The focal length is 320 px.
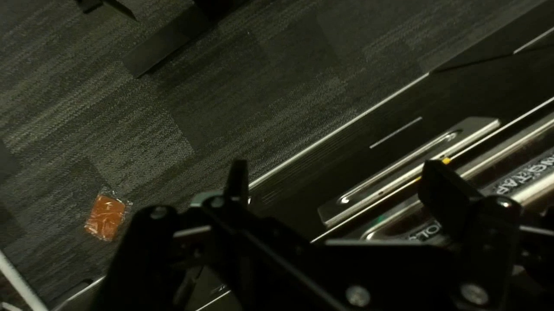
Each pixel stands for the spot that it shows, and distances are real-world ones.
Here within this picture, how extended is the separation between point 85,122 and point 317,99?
728 millimetres

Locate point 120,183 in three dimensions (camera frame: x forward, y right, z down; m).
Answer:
(1.021, -0.515, 0.103)

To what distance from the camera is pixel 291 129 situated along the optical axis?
3.223ft

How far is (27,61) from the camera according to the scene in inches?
37.89

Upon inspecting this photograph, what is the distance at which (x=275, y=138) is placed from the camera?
988 mm

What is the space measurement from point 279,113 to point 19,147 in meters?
0.84

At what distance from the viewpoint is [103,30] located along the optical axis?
3.094 ft

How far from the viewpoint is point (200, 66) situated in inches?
37.56

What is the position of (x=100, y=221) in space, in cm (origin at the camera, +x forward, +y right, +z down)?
(104.4, -59.3, 23.1)

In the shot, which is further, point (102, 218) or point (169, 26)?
point (102, 218)

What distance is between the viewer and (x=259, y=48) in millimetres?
942

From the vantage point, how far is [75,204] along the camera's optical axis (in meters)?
1.04

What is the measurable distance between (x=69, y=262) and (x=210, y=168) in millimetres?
592

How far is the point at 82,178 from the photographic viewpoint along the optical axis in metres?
1.02

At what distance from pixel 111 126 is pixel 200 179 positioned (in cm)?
32.1

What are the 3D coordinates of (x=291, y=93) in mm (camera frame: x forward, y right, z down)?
(963, 34, -180)

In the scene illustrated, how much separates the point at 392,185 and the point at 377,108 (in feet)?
2.10

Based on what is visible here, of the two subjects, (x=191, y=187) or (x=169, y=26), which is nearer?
(x=169, y=26)

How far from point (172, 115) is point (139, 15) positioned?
30.5 centimetres

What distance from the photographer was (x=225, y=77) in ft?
3.14
